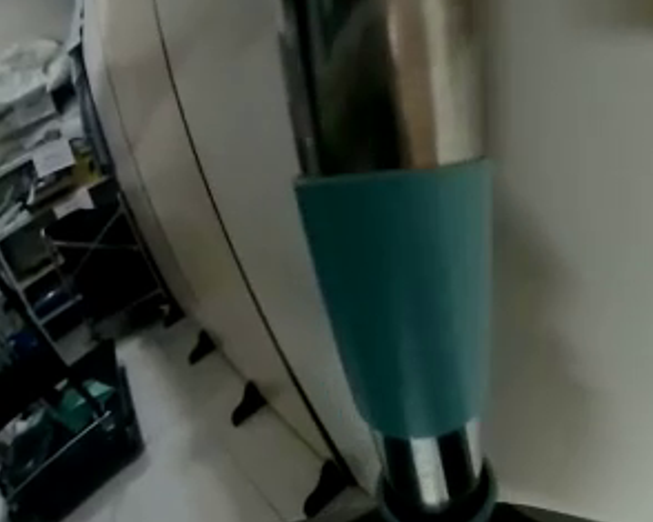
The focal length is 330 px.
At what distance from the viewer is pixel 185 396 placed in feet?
4.383

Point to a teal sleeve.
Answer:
[389,305]

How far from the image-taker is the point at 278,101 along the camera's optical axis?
23.9cm

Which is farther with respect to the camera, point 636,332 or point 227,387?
point 227,387

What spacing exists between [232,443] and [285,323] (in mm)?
777

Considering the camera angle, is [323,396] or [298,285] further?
[323,396]

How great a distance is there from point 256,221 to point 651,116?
0.337 metres

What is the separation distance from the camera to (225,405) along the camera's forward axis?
118.4 centimetres

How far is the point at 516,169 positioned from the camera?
0.349 ft

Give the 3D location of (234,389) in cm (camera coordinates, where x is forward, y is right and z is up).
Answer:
(123.9, -36.4, -46.2)

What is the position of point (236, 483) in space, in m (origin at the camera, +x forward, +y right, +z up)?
(0.868, -0.301, -0.614)

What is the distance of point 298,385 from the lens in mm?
589

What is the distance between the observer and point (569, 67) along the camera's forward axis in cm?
7.8

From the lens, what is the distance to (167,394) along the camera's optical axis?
1.406m

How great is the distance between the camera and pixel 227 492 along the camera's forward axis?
0.852 meters

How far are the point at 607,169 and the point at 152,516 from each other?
1.298 metres

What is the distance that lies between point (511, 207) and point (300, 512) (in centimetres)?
88.7

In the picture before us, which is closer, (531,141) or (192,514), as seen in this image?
(531,141)
